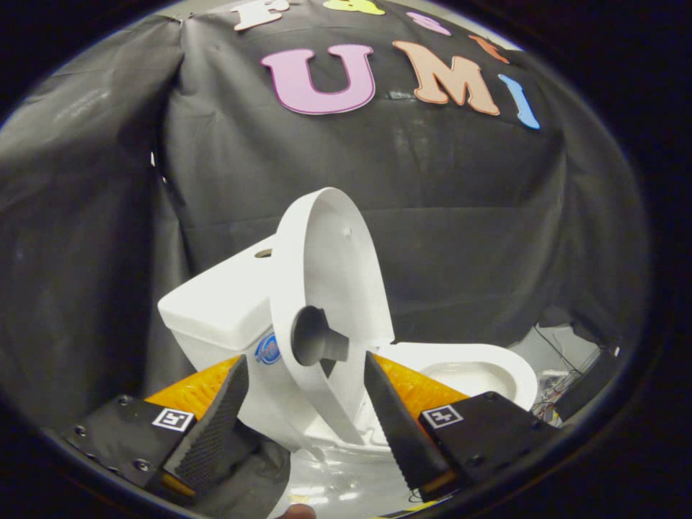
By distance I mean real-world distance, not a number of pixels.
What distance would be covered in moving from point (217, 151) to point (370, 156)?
0.405m

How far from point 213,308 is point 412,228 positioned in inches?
23.51

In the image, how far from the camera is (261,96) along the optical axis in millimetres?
458

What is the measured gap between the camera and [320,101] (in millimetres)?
481

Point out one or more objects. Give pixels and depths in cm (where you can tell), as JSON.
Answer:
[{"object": "floor", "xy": [334, 486]}, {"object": "open bowl", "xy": [478, 364], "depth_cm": 42.9}, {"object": "tank", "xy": [218, 303], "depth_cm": 18.7}, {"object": "black cloth wall", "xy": [74, 252]}, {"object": "short stub", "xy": [316, 337]}]

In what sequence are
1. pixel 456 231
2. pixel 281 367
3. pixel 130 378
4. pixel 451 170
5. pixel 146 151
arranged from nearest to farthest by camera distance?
pixel 281 367, pixel 130 378, pixel 146 151, pixel 451 170, pixel 456 231

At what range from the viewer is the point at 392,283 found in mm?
716

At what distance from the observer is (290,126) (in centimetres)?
51.0

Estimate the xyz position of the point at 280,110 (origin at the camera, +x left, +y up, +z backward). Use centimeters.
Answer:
(15.0, 45.4, -48.7)

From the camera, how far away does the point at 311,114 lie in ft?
1.649

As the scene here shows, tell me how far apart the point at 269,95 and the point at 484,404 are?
0.740 meters

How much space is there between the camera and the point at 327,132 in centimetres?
53.1

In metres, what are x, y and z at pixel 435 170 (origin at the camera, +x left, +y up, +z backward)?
(-0.265, 0.292, -0.605)

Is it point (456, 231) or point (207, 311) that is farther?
point (456, 231)

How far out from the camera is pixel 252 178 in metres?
0.538

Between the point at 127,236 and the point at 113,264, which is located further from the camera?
the point at 127,236

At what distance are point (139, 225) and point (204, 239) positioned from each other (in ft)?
0.607

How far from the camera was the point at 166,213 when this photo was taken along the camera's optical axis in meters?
0.456
